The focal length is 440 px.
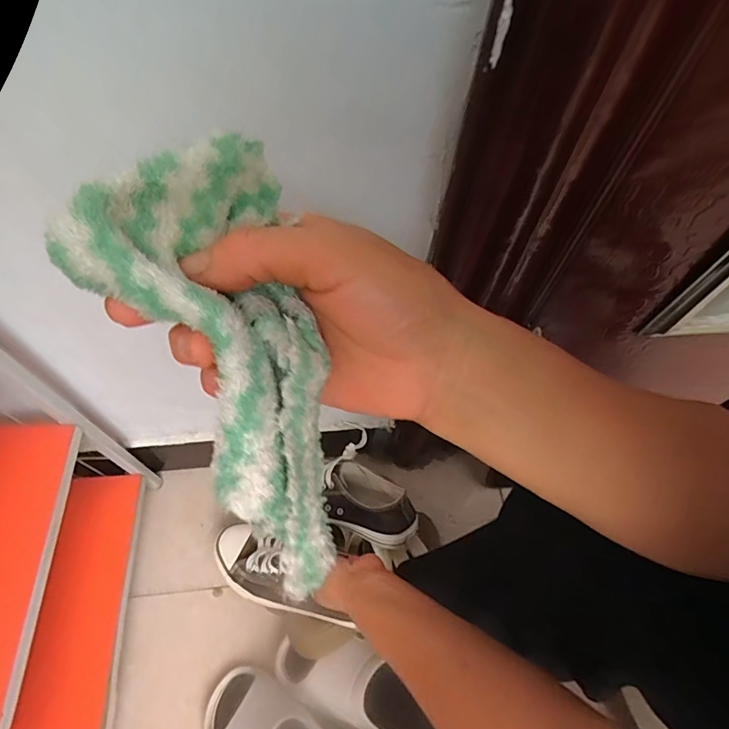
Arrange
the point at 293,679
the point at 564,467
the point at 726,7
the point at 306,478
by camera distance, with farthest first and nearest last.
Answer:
the point at 293,679
the point at 726,7
the point at 564,467
the point at 306,478

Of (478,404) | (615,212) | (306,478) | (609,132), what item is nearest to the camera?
(306,478)

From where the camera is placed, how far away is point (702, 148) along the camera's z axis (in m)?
0.308

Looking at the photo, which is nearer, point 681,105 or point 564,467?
point 564,467

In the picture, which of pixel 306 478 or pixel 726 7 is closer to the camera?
pixel 306 478

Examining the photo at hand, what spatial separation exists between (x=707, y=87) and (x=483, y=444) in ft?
0.871

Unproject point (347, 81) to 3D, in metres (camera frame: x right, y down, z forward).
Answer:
(-0.011, -0.179, 0.280)

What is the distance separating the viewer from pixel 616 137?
280 millimetres

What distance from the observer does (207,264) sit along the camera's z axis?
0.489ft

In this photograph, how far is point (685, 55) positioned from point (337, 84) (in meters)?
0.198

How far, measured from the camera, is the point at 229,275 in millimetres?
147

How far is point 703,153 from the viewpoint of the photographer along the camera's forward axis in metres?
0.312

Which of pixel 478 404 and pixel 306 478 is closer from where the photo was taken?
pixel 306 478

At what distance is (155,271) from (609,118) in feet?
0.891

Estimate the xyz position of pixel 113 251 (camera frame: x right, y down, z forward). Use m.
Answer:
(-0.071, -0.032, 0.124)

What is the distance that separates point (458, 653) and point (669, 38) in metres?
0.389

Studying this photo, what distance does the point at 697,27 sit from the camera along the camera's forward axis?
0.749 ft

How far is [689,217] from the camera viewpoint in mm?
358

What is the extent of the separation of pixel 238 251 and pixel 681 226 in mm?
381

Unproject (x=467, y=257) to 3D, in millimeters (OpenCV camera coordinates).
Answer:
(103, -106, 442)

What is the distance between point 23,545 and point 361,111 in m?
0.533

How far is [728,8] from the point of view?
8.59 inches

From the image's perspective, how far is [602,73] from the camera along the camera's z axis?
25.3 cm
